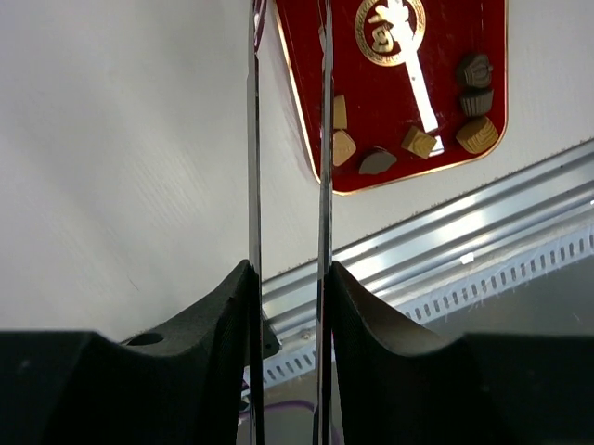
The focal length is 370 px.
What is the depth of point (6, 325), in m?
0.349
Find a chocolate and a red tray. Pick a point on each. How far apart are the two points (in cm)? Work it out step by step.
Chocolate: at (418, 141), depth ≈ 30.0 cm
Red tray: at (452, 28), depth ≈ 28.2 cm
Offset in the image plane ≈ 8.7 cm
Depth offset = 30.0 - 28.2 = 1.8 cm
Distance = √(offset in the image plane² + depth offset²) = √(8.7² + 1.8²) = 8.9 cm
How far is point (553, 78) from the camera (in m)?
0.309
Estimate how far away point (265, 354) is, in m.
0.393
